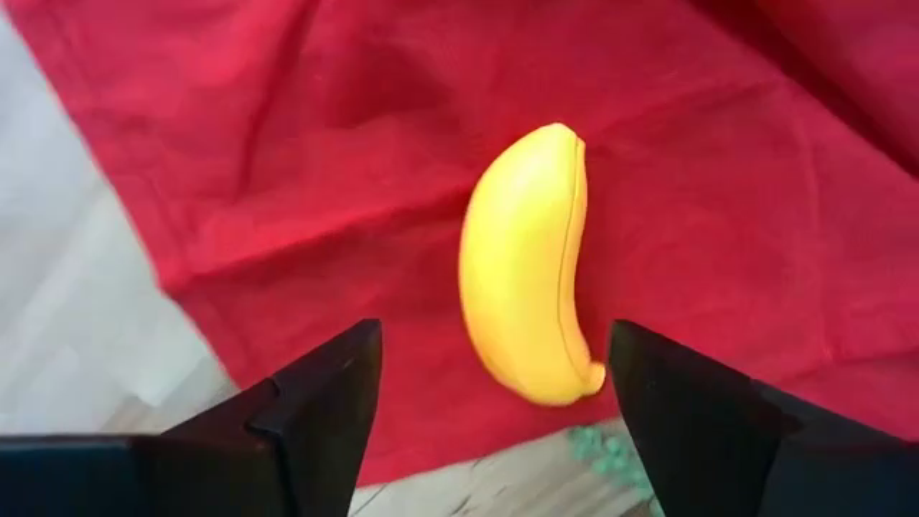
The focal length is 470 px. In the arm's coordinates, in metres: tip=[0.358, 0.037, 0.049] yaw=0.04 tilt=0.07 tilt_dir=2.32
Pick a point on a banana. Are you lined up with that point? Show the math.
Banana: pixel (527, 203)
Where the gripper would land: (501, 298)
Gap right in the image ≈ 0.007 m
Gap up in the image ≈ 0.028 m
Image right, in the arm's axes = (cos(yaw), sin(yaw)) = (cos(0.04), sin(0.04)) = (0.999, 0.040)
Image up, in the arm's axes = (-sin(yaw), cos(yaw)) = (-0.040, 0.999)
Move = gap right * image right + gap up * image up = 0.007 * (0.999, 0.040) + 0.028 * (-0.040, 0.999) = (0.006, 0.028) m
Goal = tip + move = (0.358, 0.037) + (0.006, 0.028) = (0.364, 0.065) m
Length of the move = sqrt(0.006^2 + 0.028^2) = 0.029 m
Lined up (within 0.02 m)? 0.029 >= 0.02, so no
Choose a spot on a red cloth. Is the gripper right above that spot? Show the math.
Red cloth: pixel (297, 124)
Where the gripper would land: (501, 298)
Gap right in the image ≈ -0.066 m
Gap up in the image ≈ 0.049 m
Image right, in the arm's axes = (cos(yaw), sin(yaw)) = (cos(0.04), sin(0.04)) = (0.999, 0.040)
Image up, in the arm's axes = (-sin(yaw), cos(yaw)) = (-0.040, 0.999)
Move = gap right * image right + gap up * image up = -0.066 * (0.999, 0.040) + 0.049 * (-0.040, 0.999) = (-0.068, 0.046) m
Goal = tip + move = (0.358, 0.037) + (-0.068, 0.046) = (0.290, 0.083) m
Length of the move = sqrt((-0.068)^2 + 0.046^2) = 0.082 m
Lined up (within 0.02 m)? 0.082 >= 0.02, so no
